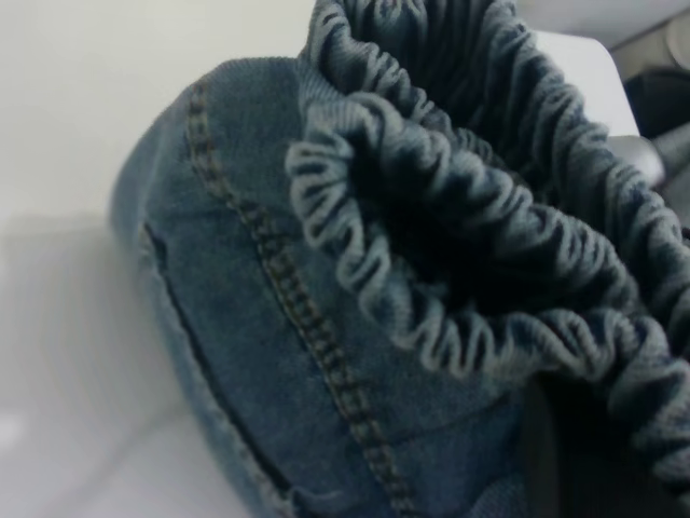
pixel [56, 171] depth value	285 millimetres.
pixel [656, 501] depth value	89 millimetres.
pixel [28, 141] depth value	283 millimetres.
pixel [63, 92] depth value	298 millimetres.
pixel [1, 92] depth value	283 millimetres.
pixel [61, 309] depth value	269 millimetres.
